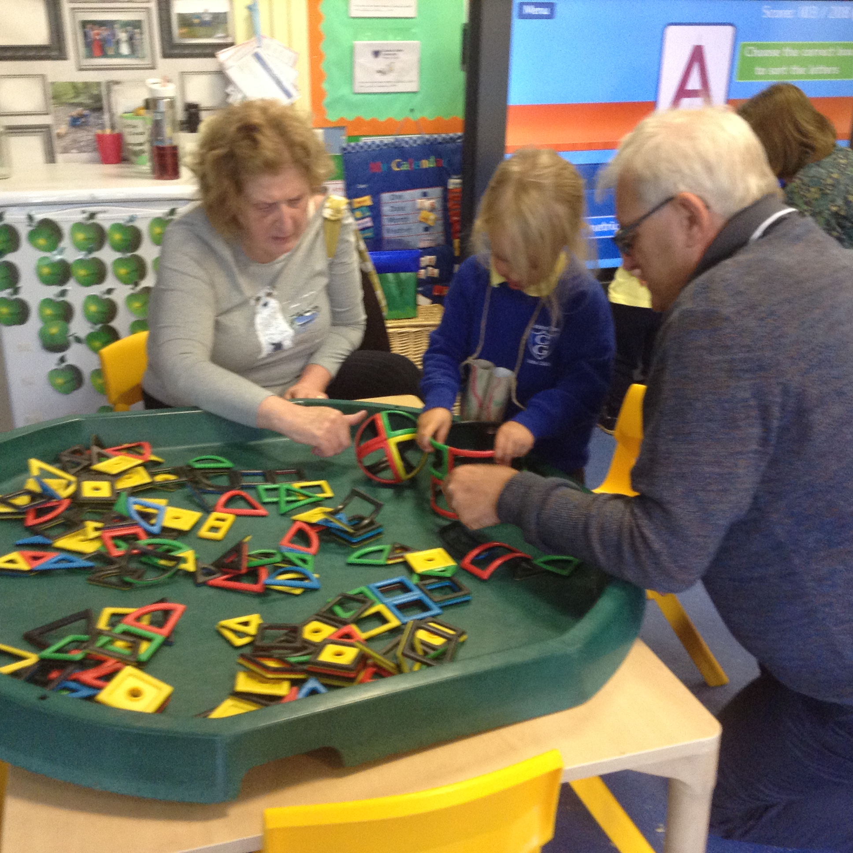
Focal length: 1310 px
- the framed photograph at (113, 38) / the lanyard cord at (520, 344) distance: 1.59 m
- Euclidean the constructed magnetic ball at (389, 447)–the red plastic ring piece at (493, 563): 0.31 m
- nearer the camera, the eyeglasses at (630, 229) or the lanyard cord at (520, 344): the eyeglasses
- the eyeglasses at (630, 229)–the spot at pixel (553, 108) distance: 1.69 m
